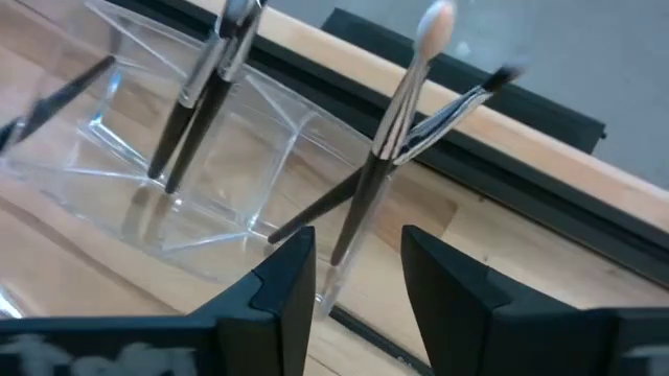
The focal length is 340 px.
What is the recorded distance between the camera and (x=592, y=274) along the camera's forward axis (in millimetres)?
161

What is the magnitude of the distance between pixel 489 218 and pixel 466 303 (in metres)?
0.115

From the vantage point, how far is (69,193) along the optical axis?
0.664 ft

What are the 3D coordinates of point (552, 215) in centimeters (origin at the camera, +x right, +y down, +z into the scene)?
(10.0, 1.4, 15.4)

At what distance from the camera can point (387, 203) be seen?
176 mm

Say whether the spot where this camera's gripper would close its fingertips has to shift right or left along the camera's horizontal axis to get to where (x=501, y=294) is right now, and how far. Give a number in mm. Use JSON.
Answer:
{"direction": "right", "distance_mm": 21}

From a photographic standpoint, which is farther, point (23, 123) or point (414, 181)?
point (23, 123)

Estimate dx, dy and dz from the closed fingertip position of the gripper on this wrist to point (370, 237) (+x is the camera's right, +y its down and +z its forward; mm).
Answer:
(9, 9, 67)

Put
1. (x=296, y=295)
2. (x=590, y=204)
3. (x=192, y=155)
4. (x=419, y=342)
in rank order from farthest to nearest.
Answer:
1. (x=192, y=155)
2. (x=419, y=342)
3. (x=590, y=204)
4. (x=296, y=295)

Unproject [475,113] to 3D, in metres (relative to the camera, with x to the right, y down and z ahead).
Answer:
(0.070, -0.035, 0.168)

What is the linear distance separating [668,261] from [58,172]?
319 millimetres

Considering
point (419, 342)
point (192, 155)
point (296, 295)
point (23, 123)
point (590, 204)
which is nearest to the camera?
point (296, 295)

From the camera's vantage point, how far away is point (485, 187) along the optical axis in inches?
6.33

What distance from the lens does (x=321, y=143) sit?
0.183 m

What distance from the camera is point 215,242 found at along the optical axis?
0.615 ft

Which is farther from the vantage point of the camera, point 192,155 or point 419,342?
point 192,155

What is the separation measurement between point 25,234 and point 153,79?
12.2 cm

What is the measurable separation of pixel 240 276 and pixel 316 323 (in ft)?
0.156

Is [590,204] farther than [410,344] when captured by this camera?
No

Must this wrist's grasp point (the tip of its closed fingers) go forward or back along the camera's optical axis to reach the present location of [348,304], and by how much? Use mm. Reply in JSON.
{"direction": "forward", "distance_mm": 66}

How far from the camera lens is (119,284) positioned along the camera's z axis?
19.4 centimetres

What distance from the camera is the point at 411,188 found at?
0.175m

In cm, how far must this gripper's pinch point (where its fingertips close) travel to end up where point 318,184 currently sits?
7.7

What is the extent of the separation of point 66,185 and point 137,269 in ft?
0.228

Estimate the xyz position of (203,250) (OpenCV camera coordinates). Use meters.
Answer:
(-0.072, 0.036, 0.188)

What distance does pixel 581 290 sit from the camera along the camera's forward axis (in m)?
0.161

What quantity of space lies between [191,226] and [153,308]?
0.169 ft
